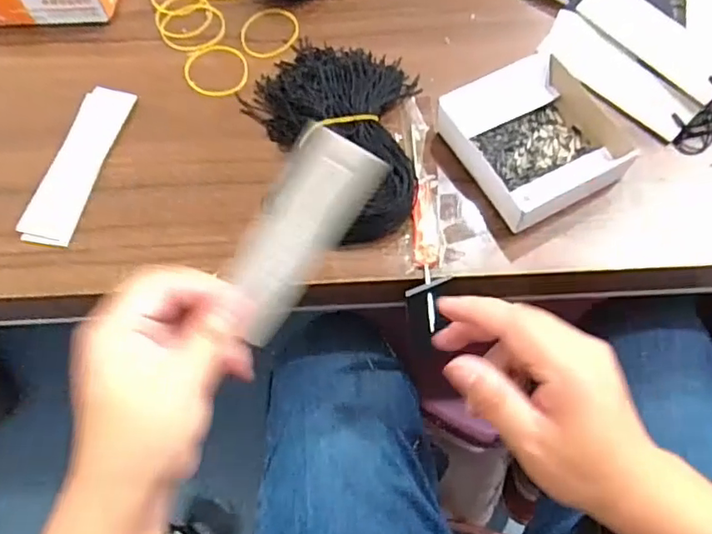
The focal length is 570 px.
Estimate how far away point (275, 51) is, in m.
0.456
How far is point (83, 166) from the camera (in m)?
0.405
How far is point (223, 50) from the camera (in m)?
0.444
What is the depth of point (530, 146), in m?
0.389
